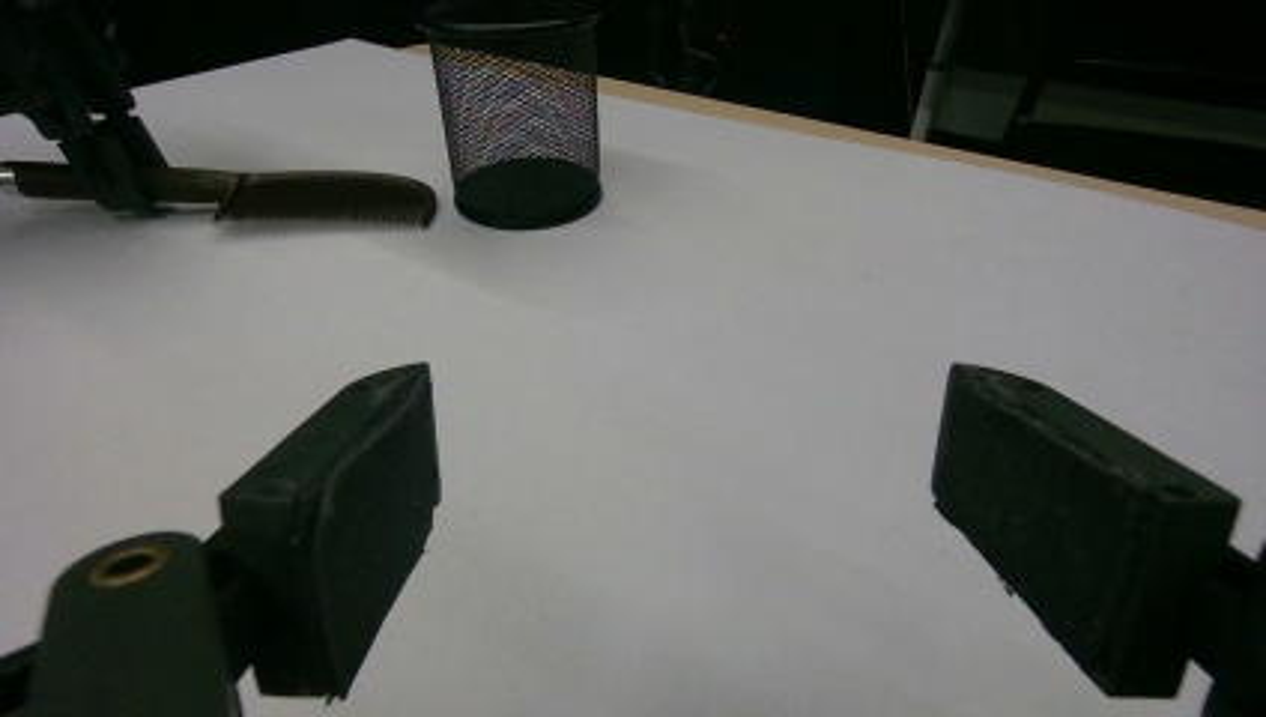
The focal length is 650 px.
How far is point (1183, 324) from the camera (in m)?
0.28
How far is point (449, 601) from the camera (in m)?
0.17
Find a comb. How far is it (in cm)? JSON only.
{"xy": [270, 195], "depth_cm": 34.8}
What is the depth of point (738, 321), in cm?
27.6
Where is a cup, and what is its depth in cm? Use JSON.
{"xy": [512, 46], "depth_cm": 28.2}
